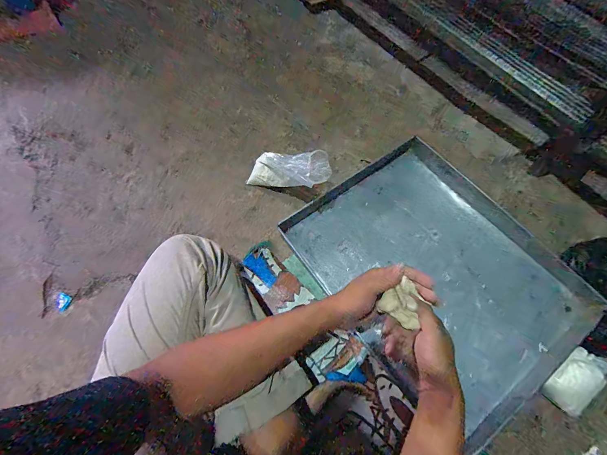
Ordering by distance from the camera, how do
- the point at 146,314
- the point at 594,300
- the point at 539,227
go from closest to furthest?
the point at 146,314 < the point at 594,300 < the point at 539,227

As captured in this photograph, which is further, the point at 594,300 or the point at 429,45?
the point at 429,45

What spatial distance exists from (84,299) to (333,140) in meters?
0.686

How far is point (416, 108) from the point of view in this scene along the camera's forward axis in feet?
2.675

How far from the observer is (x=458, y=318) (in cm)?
57.7

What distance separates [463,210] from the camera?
0.678 m

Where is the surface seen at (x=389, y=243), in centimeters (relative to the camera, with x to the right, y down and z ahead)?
(19.0, 3.5, 64.5)

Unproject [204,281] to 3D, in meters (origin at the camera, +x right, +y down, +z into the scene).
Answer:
(-0.151, 0.083, 0.448)

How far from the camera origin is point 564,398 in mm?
507

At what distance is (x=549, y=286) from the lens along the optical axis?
59.0 centimetres

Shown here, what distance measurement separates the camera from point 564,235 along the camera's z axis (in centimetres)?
65.1

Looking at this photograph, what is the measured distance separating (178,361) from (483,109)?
85.7cm

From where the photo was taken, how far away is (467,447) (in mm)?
482

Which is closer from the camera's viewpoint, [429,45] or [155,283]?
[155,283]

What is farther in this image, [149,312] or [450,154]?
[450,154]

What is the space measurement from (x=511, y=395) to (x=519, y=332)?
120 mm

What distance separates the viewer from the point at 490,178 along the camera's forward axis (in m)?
0.757

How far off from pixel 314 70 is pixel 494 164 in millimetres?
531

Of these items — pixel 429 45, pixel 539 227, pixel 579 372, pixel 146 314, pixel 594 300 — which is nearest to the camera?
pixel 146 314

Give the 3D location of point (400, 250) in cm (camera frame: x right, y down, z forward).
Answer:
(21.1, 5.1, 63.5)

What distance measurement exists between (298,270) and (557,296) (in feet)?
1.706

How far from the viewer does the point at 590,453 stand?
0.496 metres

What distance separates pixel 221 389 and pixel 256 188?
449 mm
